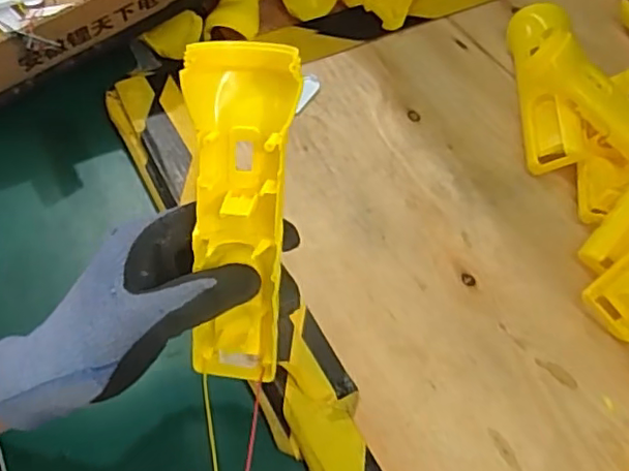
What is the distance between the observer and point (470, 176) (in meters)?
0.508

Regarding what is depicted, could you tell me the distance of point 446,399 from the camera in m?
0.407

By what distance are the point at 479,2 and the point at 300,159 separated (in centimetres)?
27.6

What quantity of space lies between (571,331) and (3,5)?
52.2 cm

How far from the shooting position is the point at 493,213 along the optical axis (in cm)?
49.1

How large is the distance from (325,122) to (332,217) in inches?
3.77

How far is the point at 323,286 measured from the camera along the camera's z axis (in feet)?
1.440

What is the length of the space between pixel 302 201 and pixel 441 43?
232 mm

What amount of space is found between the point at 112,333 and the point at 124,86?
304mm

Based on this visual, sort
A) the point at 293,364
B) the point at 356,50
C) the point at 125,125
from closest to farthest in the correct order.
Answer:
the point at 293,364
the point at 125,125
the point at 356,50

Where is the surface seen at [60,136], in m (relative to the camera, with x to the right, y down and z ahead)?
(-0.213, -0.083, 0.501)

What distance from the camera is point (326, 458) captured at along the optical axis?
14.76 inches

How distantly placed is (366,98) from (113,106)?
217 millimetres

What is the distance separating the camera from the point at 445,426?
398mm

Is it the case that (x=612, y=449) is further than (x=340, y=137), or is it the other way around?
(x=340, y=137)

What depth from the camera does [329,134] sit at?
516 mm

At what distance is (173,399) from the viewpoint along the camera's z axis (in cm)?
40.3

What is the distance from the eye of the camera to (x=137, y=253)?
0.292 m

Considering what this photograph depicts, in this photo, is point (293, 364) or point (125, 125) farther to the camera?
point (125, 125)

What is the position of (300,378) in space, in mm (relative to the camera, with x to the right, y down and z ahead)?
(-10, 89, 398)

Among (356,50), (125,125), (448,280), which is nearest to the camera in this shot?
(448,280)

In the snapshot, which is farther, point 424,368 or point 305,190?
point 305,190

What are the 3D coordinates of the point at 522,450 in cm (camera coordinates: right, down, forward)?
(12.2, 12.8, 39.6)
